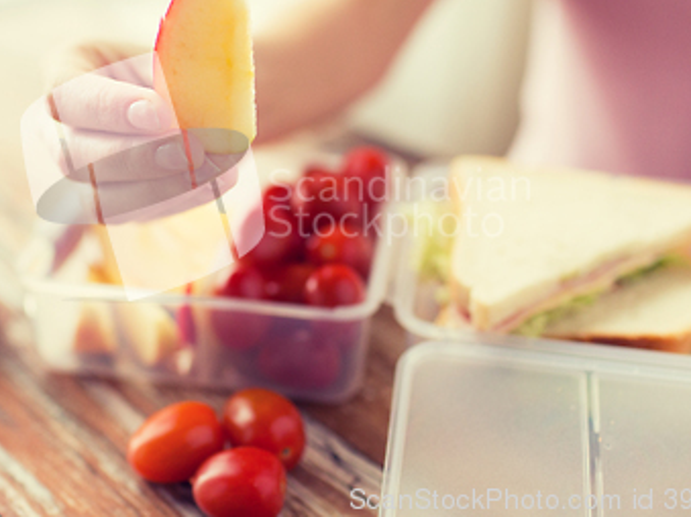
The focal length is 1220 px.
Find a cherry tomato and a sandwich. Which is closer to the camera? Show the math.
Cherry tomato: at (176, 442), depth ≈ 42.5 cm
Sandwich: at (577, 255), depth ≈ 50.8 cm
Depths: 42.5 < 50.8
Closer: cherry tomato
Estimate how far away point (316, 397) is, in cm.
47.6
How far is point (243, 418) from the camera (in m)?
0.435
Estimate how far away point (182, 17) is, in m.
0.337
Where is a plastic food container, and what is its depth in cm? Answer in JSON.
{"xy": [198, 326], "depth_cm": 46.9}
